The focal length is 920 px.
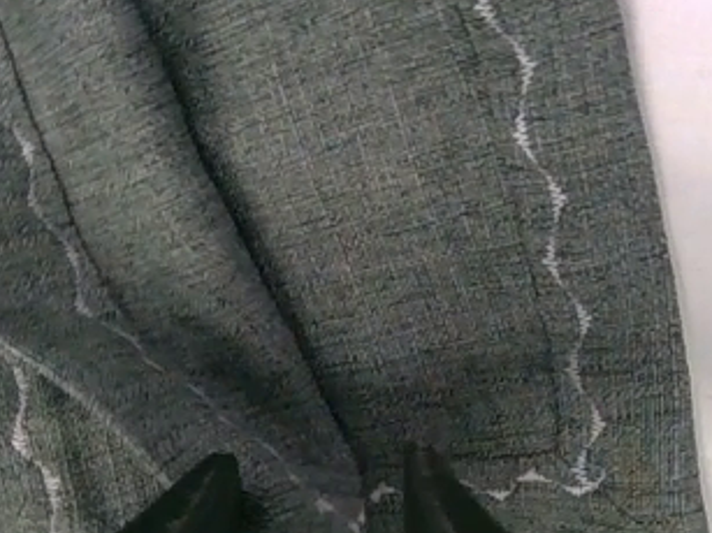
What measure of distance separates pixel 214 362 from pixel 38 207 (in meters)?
0.046

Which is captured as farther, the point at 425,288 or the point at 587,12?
the point at 425,288

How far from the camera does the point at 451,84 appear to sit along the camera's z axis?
15.9 centimetres

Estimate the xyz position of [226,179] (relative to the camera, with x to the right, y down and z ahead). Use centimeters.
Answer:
(-2.5, -1.7, 18.0)

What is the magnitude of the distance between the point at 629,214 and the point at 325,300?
0.060 m

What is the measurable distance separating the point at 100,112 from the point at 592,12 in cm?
8.8

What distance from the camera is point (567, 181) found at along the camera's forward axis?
156 millimetres

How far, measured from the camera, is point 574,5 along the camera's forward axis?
0.147 m

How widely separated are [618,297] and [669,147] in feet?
0.087

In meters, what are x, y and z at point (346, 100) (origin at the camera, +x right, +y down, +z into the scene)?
(-0.002, -0.029, 0.167)

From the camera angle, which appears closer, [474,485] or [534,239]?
[534,239]

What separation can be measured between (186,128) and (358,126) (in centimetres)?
3.3

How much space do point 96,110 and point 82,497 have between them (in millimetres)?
72

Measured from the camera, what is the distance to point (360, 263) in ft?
0.579

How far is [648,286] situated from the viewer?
0.157 meters

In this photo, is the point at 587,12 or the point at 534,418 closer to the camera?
the point at 587,12

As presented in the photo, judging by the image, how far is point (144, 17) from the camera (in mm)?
170

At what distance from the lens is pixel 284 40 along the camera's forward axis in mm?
167

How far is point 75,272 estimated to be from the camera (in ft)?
0.603

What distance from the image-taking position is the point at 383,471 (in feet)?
0.619

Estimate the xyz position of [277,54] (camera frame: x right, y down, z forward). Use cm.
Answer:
(-1.4, -3.8, 16.8)
